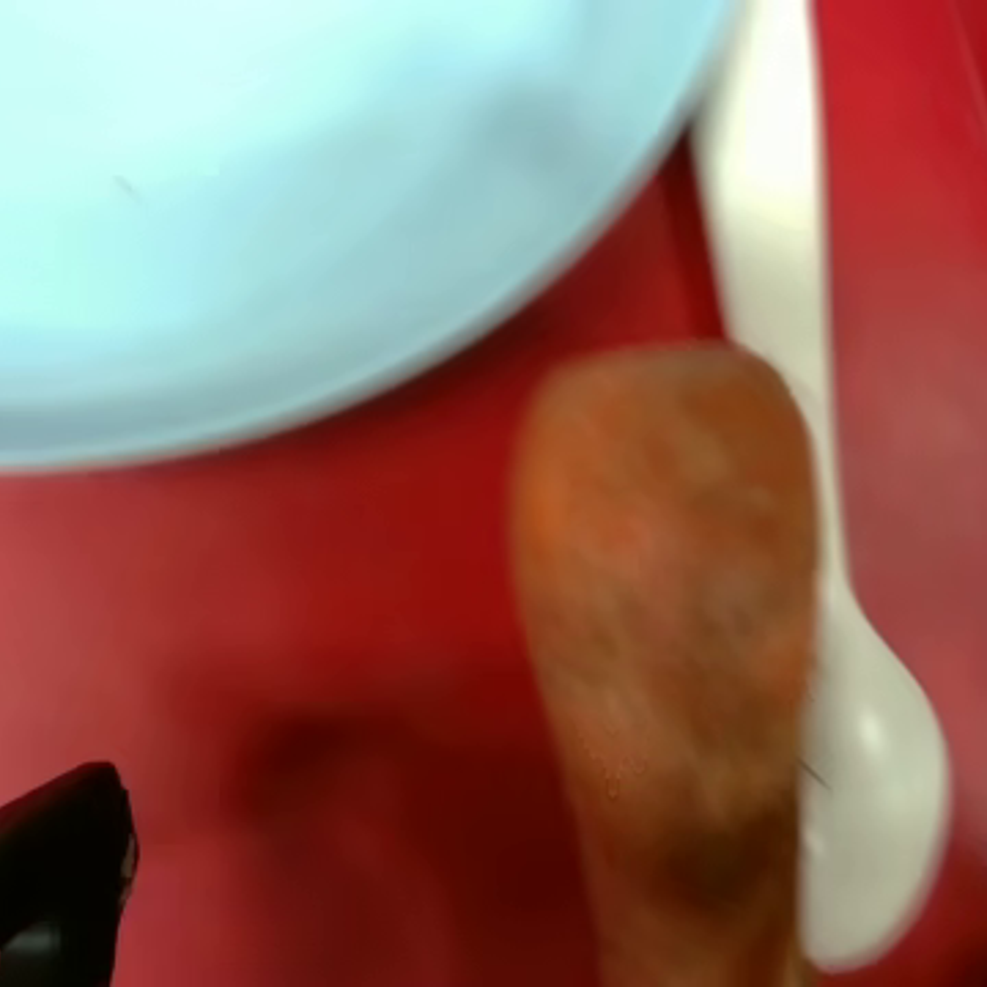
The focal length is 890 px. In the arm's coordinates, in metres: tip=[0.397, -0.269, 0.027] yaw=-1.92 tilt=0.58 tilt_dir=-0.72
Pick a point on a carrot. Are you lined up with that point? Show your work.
Carrot: pixel (664, 470)
Where the gripper would land: (510, 748)
Error right in the image ≈ 0.009 m
Error up in the image ≈ 0.036 m
Image right, in the arm's axes = (cos(yaw), sin(yaw)) = (cos(-1.92), sin(-1.92)) = (-0.342, -0.940)
Image up, in the arm's axes = (-sin(yaw), cos(yaw)) = (0.940, -0.342)
Move = error right × image right + error up × image up = 0.009 × (-0.342, -0.940) + 0.036 × (0.940, -0.342) = (0.031, -0.021) m
New position = tip + move = (0.397, -0.269) + (0.031, -0.021) = (0.428, -0.290) m
Distance to move = √(0.031² + (-0.021)²) = 0.037 m
Lined up (within 0.02 m)? 0.037 ≥ 0.02, so no
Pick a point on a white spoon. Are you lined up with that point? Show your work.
White spoon: pixel (878, 752)
Where the gripper would land: (510, 748)
Error right in the image ≈ 0.052 m
Error up in the image ≈ 0.000 m
Image right, in the arm's axes = (cos(yaw), sin(yaw)) = (cos(-1.92), sin(-1.92)) = (-0.342, -0.940)
Image up, in the arm's axes = (-sin(yaw), cos(yaw)) = (0.940, -0.342)
Move = error right × image right + error up × image up = 0.052 × (-0.342, -0.940) + 0.000 × (0.940, -0.342) = (-0.018, -0.049) m
New position = tip + move = (0.397, -0.269) + (-0.018, -0.049) = (0.379, -0.318) m
Distance to move = √((-0.018)² + (-0.049)²) = 0.052 m
Lined up (within 0.02 m)? 0.052 ≥ 0.02, so no
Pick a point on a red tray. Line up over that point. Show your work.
Red tray: pixel (220, 618)
Where the gripper would land: (510, 748)
Error right in the image ≈ -0.040 m
Error up in the image ≈ 0.019 m
Image right, in the arm's axes = (cos(yaw), sin(yaw)) = (cos(-1.92), sin(-1.92)) = (-0.342, -0.940)
Image up, in the arm's axes = (-sin(yaw), cos(yaw)) = (0.940, -0.342)
Move = error right × image right + error up × image up = -0.040 × (-0.342, -0.940) + 0.019 × (0.940, -0.342) = (0.032, 0.031) m
New position = tip + move = (0.397, -0.269) + (0.032, 0.031) = (0.429, -0.238) m
Distance to move = √(0.032² + 0.031²) = 0.045 m
Lined up already (within 0.02 m)? 0.045 ≥ 0.02, so no
